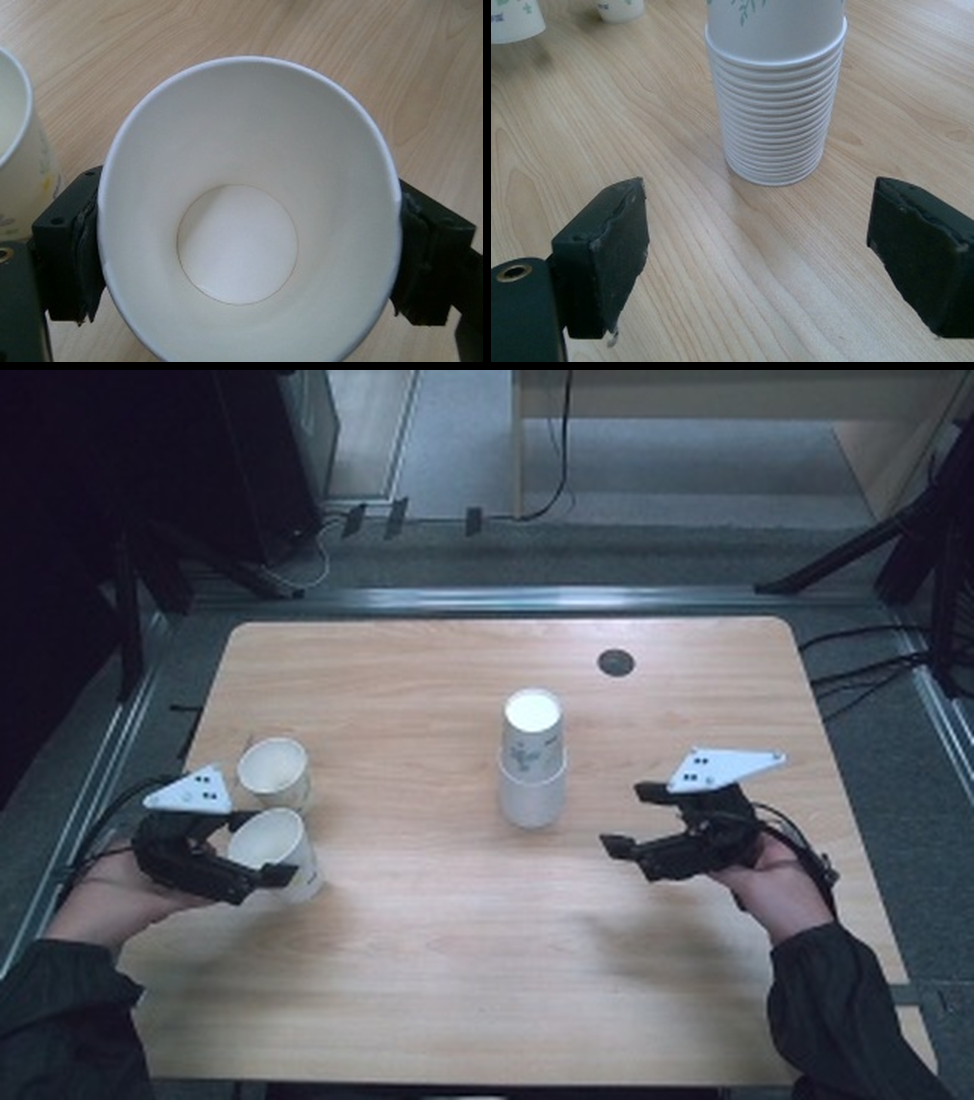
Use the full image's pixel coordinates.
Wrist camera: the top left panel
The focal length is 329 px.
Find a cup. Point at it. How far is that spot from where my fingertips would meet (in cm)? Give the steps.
Where the fingertips would meet: pixel (227, 202), depth ≈ 11.4 cm
Cup: pixel (249, 187), depth ≈ 13.5 cm
Forward = object depth - fingertip depth = 13.5 - 11.4 = 2.1 cm
Right of the fingertips ≈ 1.1 cm
Down from the fingertips ≈ -0.5 cm
Distance = sqrt(forward^2 + right^2 + down^2) = sqrt(2.1^2 + 1.1^2 + (-0.5)^2) = 2.4 cm
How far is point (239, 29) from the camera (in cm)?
25.2
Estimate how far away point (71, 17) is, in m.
0.24
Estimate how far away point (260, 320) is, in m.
0.09
